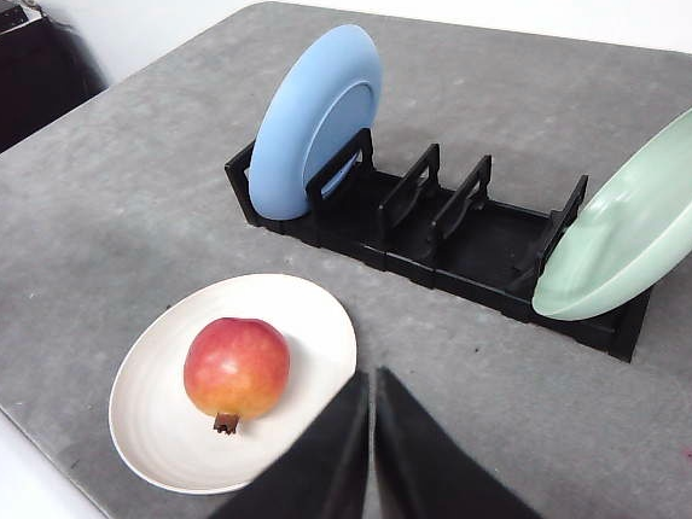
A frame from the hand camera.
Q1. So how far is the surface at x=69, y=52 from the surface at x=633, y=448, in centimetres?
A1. I'd say 181.8cm.

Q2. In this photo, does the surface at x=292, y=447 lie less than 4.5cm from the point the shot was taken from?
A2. no

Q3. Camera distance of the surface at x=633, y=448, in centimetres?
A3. Around 36.3cm.

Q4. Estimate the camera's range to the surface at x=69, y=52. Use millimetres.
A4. 1672mm.

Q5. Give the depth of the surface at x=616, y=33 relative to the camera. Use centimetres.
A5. It's roughly 72.1cm from the lens.

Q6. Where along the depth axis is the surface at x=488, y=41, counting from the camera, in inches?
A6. Approximately 31.5in.

